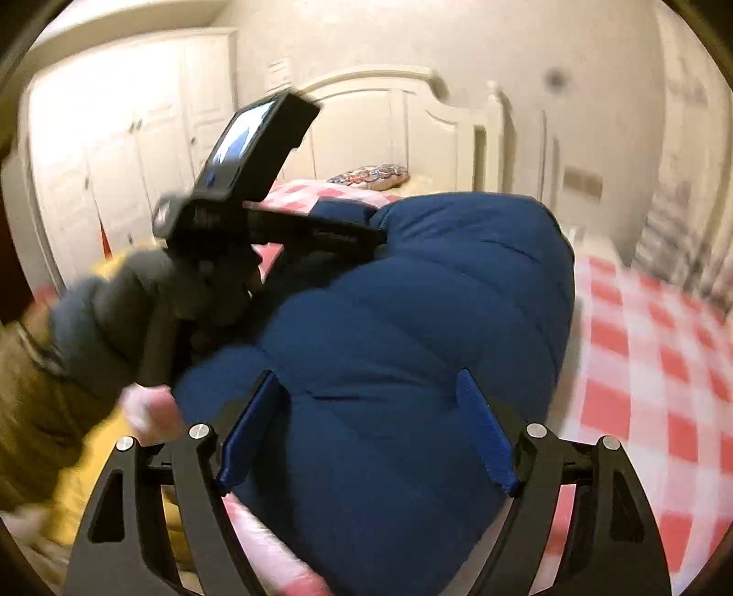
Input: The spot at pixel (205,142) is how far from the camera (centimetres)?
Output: about 164.4 centimeters
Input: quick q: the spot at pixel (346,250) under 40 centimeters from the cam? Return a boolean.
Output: true
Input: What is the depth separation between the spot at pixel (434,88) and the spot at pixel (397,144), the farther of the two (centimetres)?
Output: about 21.7 centimeters
